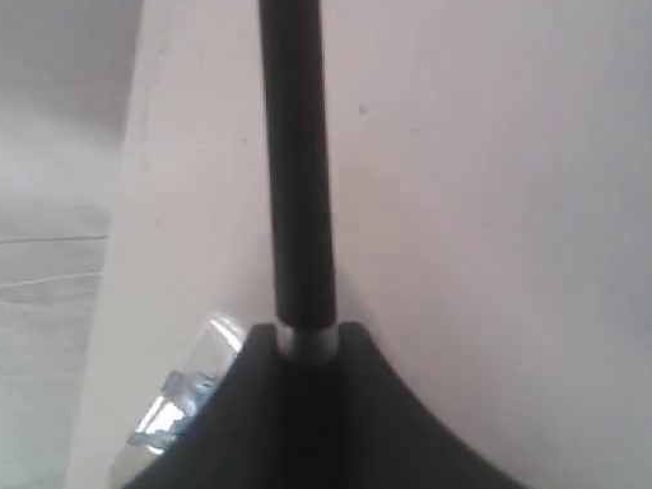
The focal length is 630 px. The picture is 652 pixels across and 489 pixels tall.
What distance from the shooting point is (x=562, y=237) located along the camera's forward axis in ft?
0.42

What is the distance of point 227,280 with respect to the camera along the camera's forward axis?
267 mm

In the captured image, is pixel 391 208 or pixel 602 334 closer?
pixel 602 334

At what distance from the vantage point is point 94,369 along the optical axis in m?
0.49

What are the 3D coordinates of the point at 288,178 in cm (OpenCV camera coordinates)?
(-0.5, -0.9, 8.6)

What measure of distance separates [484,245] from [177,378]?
175 mm

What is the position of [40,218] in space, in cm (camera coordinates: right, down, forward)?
(-24.2, -2.2, 52.3)

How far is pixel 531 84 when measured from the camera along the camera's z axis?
131 millimetres

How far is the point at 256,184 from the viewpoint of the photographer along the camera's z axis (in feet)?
0.78

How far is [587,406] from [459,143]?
6.2 centimetres

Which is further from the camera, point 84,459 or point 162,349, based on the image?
point 84,459

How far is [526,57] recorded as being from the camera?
131 mm

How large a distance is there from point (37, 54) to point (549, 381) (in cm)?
38.9

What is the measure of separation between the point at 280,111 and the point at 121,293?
354 millimetres

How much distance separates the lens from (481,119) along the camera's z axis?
0.14 metres

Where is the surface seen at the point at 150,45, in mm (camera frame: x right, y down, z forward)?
(-92, -105, 321)

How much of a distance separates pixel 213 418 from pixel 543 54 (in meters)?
0.10

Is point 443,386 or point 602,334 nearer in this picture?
point 602,334

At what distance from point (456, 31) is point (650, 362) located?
8.1 cm

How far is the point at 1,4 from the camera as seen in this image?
14.64 inches

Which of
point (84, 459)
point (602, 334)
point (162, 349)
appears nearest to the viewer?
point (602, 334)

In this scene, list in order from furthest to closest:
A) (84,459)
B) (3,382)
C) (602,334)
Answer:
(3,382)
(84,459)
(602,334)

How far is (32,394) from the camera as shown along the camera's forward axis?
2.325ft
